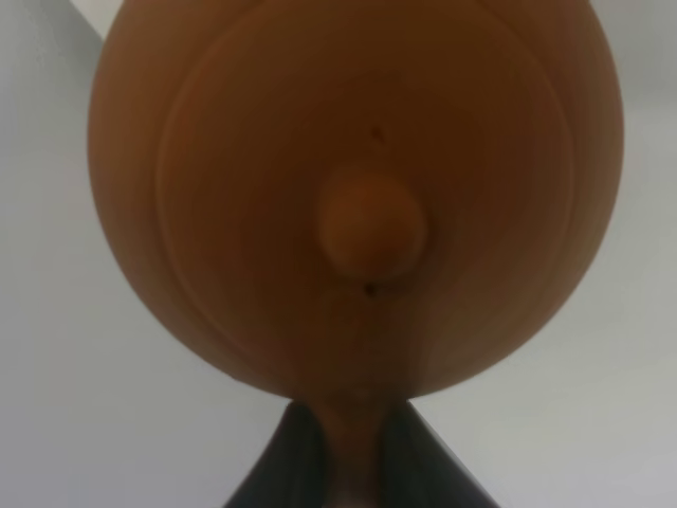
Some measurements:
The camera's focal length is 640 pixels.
depth to the point at (460,396):
35 centimeters
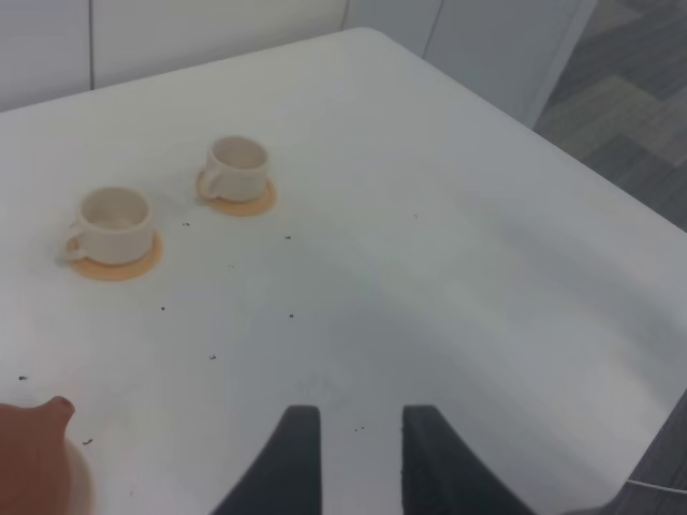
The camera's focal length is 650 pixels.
depth to the point at (81,441):
41 centimeters
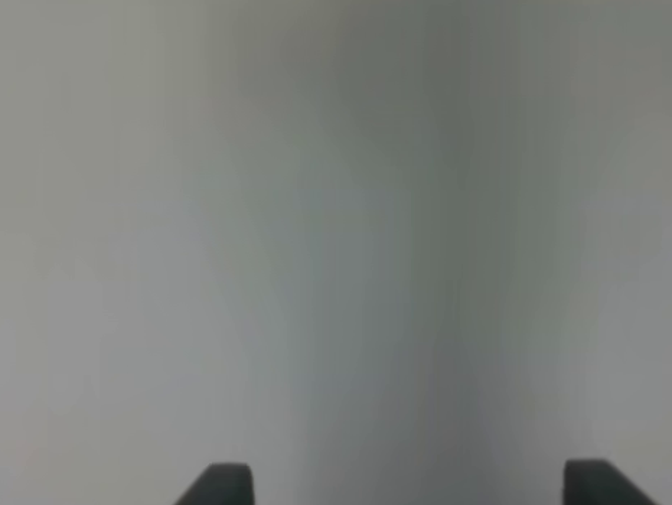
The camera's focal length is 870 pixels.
depth to the point at (330,355):
34 centimeters
